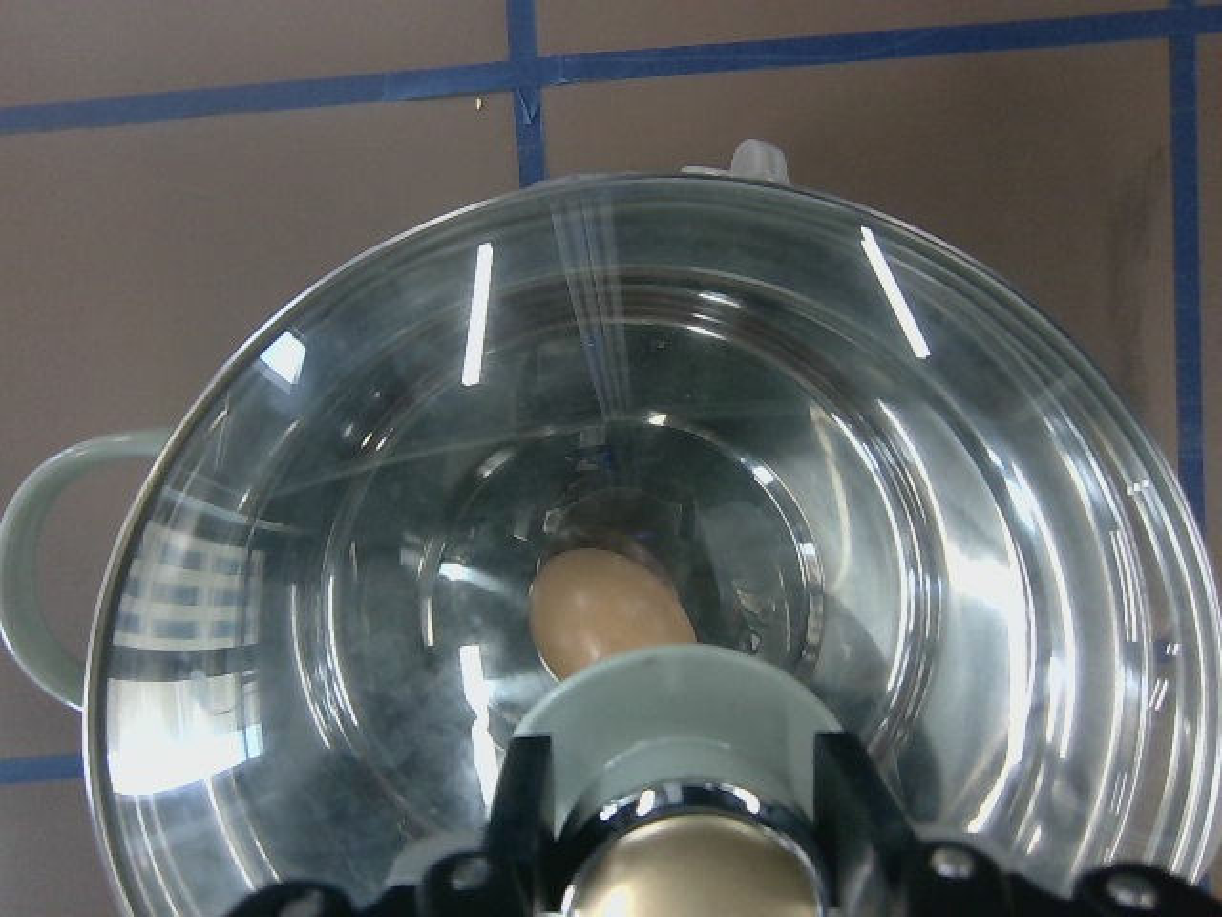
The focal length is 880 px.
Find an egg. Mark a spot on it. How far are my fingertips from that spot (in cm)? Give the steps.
Where the fingertips would meet: pixel (682, 784), depth ~ 16.0 cm
Egg: pixel (600, 602), depth ~ 27.9 cm
Forward = object depth - fingertip depth = 27.9 - 16.0 = 11.9 cm
Right of the fingertips ~ -1.8 cm
Down from the fingertips ~ -1.3 cm
Straight-line distance = sqrt(forward**2 + right**2 + down**2) = sqrt(11.9**2 + (-1.8)**2 + (-1.3)**2) = 12.1 cm
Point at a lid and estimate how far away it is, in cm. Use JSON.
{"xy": [749, 390], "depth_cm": 26.9}
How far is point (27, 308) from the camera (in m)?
0.32
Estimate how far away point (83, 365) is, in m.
0.32
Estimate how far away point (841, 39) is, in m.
0.32
